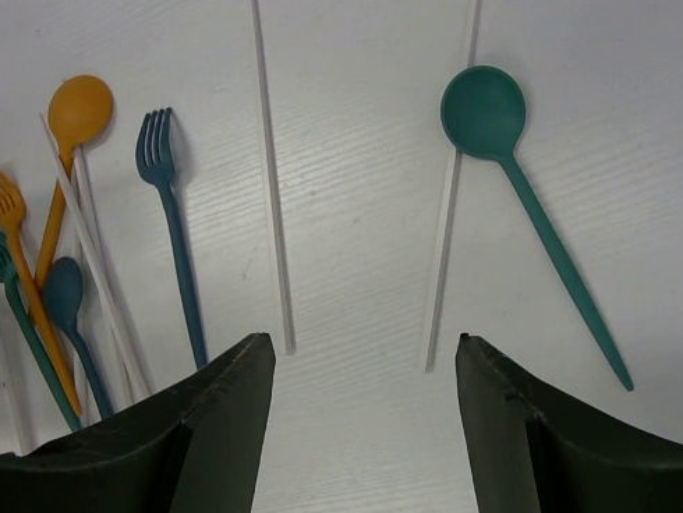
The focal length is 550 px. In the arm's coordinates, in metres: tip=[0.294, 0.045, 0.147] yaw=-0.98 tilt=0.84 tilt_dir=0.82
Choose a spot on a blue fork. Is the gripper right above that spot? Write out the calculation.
Blue fork: at (156, 147)
Where the gripper would land: (434, 298)
Error right in the picture ≈ -0.160 m
Error up in the picture ≈ 0.086 m
Picture right, in the arm's axes = (cos(yaw), sin(yaw)) = (cos(-0.98), sin(-0.98)) = (0.557, -0.830)
Picture up, in the arm's axes = (-sin(yaw), cos(yaw)) = (0.830, 0.557)
Move = error right × picture right + error up × picture up = -0.160 × (0.557, -0.830) + 0.086 × (0.830, 0.557) = (-0.018, 0.181) m
Goal = tip + move = (0.294, 0.045) + (-0.018, 0.181) = (0.276, 0.226) m
Length of the move = √((-0.018)² + 0.181²) = 0.182 m
Lined up (within 0.02 m)? 0.182 ≥ 0.02, so no
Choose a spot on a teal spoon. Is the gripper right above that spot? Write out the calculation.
Teal spoon: at (484, 112)
Where the gripper would land: (434, 298)
Error right in the picture ≈ 0.026 m
Error up in the picture ≈ 0.093 m
Picture right, in the arm's axes = (cos(yaw), sin(yaw)) = (cos(-0.98), sin(-0.98)) = (0.557, -0.830)
Picture up, in the arm's axes = (-sin(yaw), cos(yaw)) = (0.830, 0.557)
Move = error right × picture right + error up × picture up = 0.026 × (0.557, -0.830) + 0.093 × (0.830, 0.557) = (0.092, 0.030) m
Goal = tip + move = (0.294, 0.045) + (0.092, 0.030) = (0.386, 0.075) m
Length of the move = √(0.092² + 0.030²) = 0.097 m
Lined up (within 0.02 m)? 0.097 ≥ 0.02, so no
